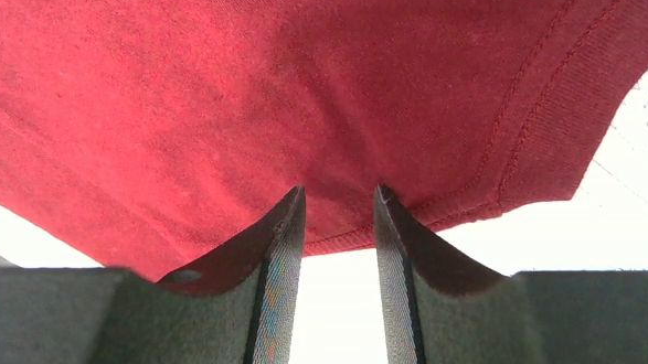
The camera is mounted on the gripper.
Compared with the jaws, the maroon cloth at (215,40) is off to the left.
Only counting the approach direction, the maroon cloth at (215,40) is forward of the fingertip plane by 1.0 inches.
